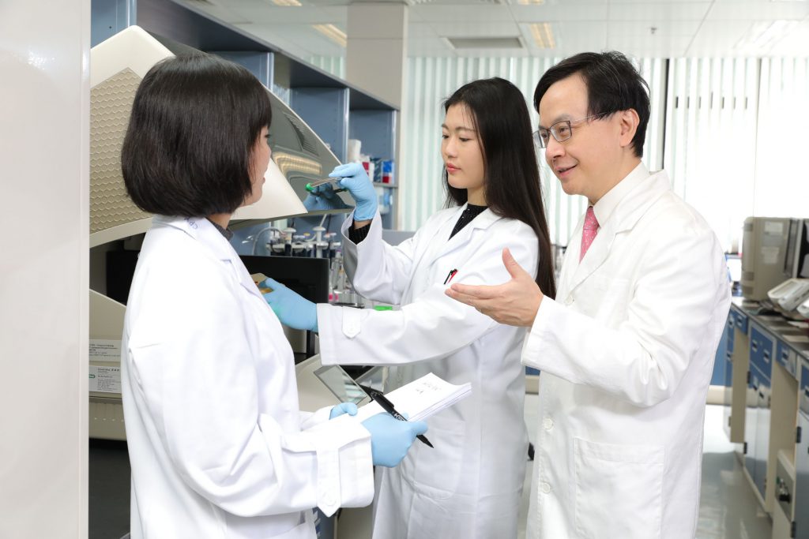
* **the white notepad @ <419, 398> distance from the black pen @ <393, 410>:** 10 cm.
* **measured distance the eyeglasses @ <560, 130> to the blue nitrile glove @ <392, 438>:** 62 cm.
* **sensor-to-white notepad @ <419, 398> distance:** 172 cm.
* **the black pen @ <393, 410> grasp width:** 1 cm.
